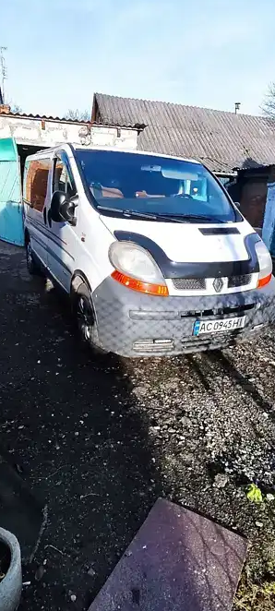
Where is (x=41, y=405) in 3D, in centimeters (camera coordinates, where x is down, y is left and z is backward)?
(79, 76, -288)

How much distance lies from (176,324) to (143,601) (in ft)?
5.31

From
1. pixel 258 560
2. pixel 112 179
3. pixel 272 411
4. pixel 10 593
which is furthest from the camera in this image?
pixel 112 179

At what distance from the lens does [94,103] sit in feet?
63.8

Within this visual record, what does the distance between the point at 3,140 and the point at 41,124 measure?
47.4 inches

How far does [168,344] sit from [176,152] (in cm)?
1448

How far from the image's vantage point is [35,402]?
2.92 meters

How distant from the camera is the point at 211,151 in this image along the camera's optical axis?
16.1 m

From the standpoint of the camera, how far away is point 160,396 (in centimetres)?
302

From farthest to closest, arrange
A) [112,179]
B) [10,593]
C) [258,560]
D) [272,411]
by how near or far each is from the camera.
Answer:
1. [112,179]
2. [272,411]
3. [258,560]
4. [10,593]

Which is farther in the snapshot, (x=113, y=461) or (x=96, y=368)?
(x=96, y=368)

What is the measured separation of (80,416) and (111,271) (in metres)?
1.12

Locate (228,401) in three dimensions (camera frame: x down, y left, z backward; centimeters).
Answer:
(79, -76, -300)

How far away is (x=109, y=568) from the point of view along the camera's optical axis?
1727 millimetres

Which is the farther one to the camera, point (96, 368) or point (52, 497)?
point (96, 368)

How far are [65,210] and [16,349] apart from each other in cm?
156

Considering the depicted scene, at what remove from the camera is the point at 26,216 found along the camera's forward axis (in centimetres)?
630

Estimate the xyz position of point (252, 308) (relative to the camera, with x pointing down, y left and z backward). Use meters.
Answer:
(0.02, -0.99, -3.06)

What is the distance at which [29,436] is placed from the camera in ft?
8.36

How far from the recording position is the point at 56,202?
3.37 meters

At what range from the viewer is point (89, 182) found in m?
3.35

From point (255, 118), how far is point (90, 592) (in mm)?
23769
